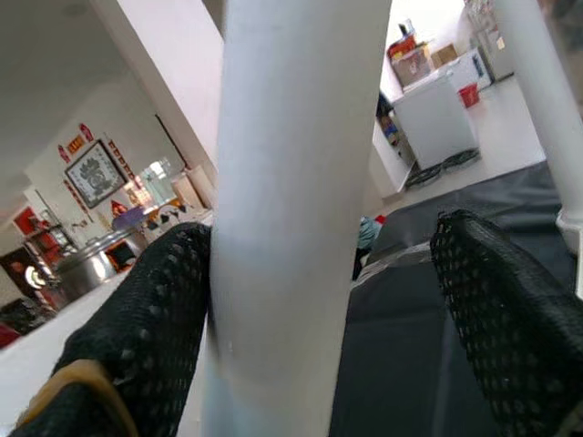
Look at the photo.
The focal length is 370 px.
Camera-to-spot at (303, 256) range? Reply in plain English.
Roughly 3.0 inches.
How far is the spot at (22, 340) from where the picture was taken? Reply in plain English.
I'd estimate 31.0 inches.
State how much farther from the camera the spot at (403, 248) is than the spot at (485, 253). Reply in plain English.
Around 17.6 inches, I think.
